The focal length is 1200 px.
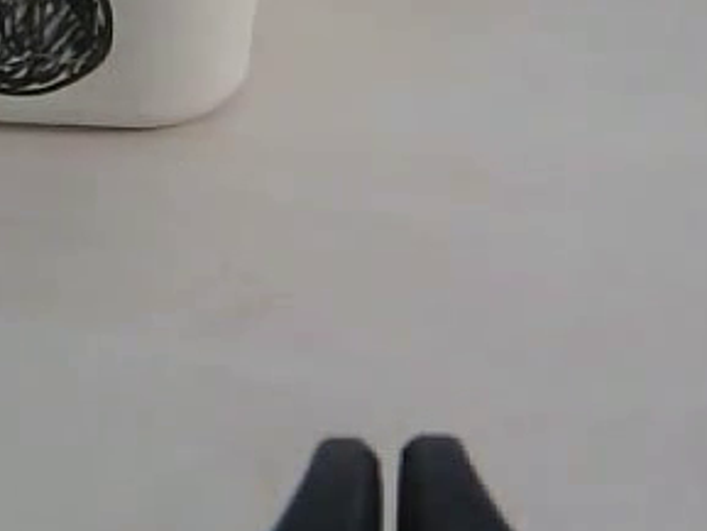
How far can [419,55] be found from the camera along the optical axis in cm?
55.6

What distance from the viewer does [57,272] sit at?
1.357ft

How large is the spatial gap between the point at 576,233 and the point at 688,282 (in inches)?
1.81

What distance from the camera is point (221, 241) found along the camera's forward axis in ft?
1.42

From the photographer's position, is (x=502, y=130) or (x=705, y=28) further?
(x=705, y=28)

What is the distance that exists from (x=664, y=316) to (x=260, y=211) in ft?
0.50

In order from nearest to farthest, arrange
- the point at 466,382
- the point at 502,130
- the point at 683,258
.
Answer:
the point at 466,382 → the point at 683,258 → the point at 502,130

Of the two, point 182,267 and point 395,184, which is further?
point 395,184

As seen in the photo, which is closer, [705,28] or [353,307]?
[353,307]

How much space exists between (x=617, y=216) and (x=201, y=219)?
0.527 ft

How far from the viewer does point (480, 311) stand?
0.41 metres

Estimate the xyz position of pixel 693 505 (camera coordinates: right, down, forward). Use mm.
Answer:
(100, 70, 355)

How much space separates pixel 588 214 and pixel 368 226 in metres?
0.09

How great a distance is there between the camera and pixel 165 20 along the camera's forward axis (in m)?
0.45

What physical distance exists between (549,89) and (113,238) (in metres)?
0.22

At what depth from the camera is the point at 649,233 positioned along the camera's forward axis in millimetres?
460

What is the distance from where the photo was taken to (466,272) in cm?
43.2

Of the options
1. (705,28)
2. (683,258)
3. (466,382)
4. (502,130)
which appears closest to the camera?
(466,382)

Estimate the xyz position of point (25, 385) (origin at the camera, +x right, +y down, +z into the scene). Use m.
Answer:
(-0.098, 0.036, 0.371)

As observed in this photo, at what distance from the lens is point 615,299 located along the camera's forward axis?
0.43 meters

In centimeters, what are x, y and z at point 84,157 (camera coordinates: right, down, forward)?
(-10.3, -4.2, 46.8)

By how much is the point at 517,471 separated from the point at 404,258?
0.10m

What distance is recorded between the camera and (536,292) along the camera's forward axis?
42.7 cm
